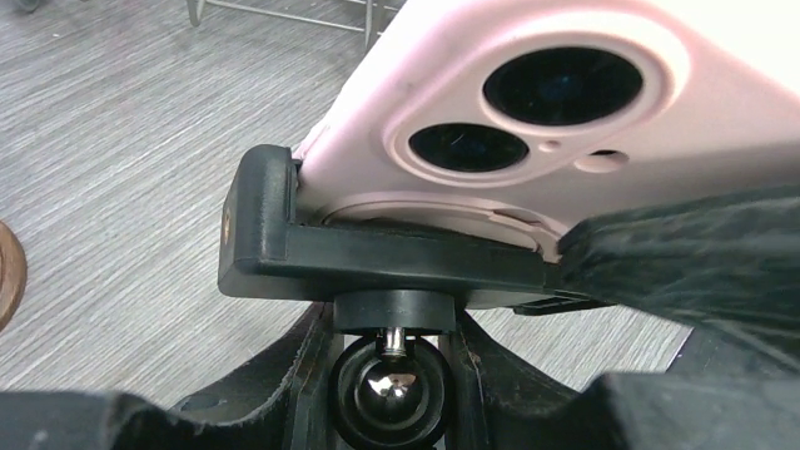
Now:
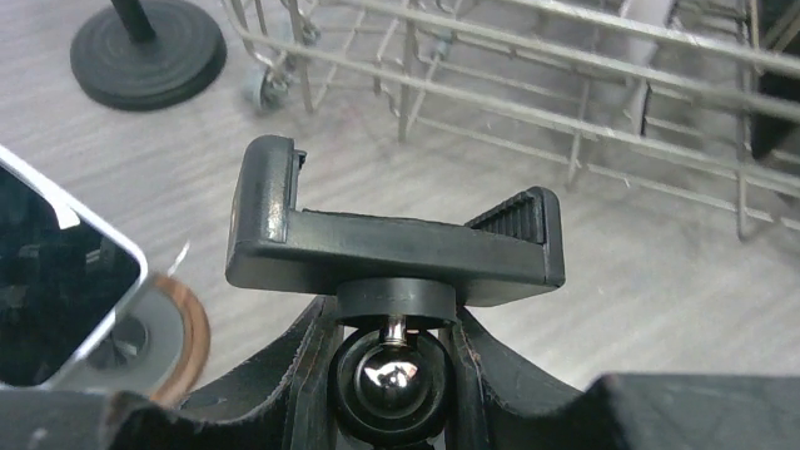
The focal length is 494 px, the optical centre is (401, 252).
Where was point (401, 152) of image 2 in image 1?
[199, 41]
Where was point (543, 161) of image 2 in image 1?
[344, 36]
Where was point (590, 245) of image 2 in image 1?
hidden
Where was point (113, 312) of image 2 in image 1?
out of view
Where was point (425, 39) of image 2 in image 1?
out of view
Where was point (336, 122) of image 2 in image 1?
[119, 15]
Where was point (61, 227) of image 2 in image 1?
out of view
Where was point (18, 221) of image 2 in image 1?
out of view
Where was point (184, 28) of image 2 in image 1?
out of view
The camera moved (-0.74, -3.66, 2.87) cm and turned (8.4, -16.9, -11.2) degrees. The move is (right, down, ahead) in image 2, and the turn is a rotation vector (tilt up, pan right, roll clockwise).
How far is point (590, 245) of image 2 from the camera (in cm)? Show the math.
Match in image 1: hidden, so can't triangulate
Depth ≈ 32.5 cm
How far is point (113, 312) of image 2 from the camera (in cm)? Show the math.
Match in image 1: out of view, so can't triangulate
Depth ≈ 20.9 cm
